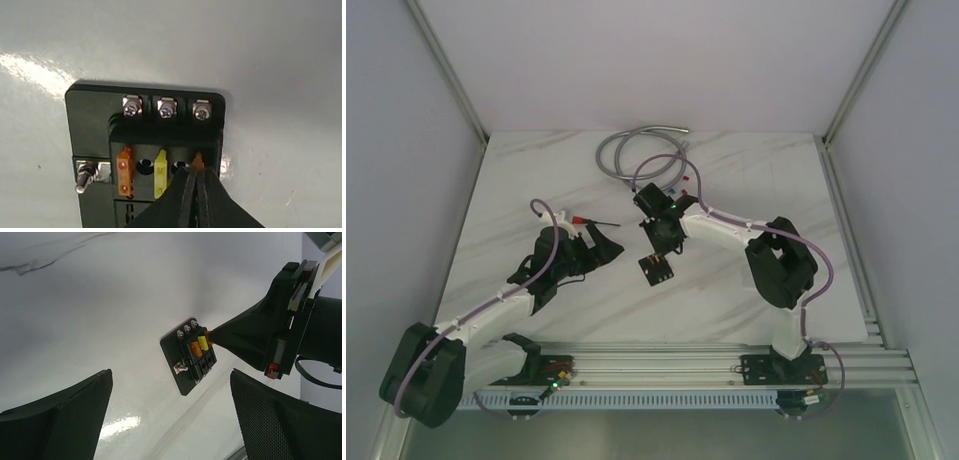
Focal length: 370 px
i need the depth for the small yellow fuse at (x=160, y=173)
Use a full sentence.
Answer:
The camera is 152 millimeters from the small yellow fuse at (x=160, y=173).
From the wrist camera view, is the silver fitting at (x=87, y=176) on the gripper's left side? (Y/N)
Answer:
Y
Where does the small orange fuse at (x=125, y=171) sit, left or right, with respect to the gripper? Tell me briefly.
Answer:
From what I can see, left.
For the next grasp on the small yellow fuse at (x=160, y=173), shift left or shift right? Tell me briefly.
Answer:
That's left.
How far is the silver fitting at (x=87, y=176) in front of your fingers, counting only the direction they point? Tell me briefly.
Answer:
14 millimeters more.
